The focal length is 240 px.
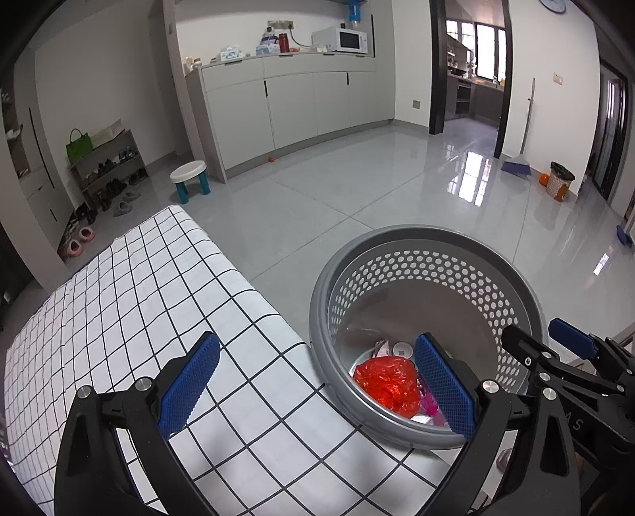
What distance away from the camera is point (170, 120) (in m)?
2.02

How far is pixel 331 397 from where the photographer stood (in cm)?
17.8

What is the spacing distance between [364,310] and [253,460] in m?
0.26

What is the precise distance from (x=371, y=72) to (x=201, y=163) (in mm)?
1766

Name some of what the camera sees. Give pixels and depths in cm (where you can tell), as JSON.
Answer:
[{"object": "broom", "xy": [516, 162]}, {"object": "black grid", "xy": [139, 301], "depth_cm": 26.9}, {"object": "shoe rack", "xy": [106, 167]}, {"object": "grey perforated round bin", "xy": [432, 234], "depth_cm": 29.8}, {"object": "small bin", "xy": [560, 181]}, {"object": "crumpled red plastic bag", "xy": [389, 383], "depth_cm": 26.9}]

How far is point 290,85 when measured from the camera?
4.521ft

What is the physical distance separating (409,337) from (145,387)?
449mm

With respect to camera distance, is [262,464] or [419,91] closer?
[262,464]

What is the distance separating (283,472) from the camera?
5.34 inches

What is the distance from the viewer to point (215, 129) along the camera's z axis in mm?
1239

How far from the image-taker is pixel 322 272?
0.25 meters

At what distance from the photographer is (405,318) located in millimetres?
397

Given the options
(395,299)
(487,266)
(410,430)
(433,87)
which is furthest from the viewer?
(433,87)

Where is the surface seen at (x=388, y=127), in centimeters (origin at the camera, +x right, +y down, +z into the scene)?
(76.7, -151.1, 226.4)

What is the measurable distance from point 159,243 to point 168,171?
86.70 inches

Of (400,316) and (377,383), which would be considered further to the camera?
(400,316)

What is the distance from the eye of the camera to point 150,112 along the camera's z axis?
5.843 ft

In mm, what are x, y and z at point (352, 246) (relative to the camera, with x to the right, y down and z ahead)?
(39, -23, 276)
